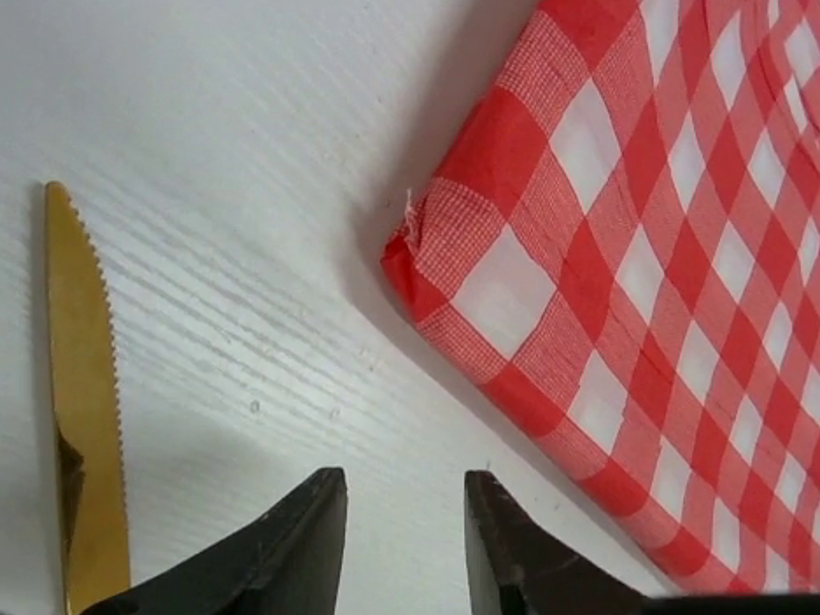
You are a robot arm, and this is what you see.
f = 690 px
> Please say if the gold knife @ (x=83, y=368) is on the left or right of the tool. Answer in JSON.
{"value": "left"}
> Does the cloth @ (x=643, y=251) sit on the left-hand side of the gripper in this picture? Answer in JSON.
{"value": false}
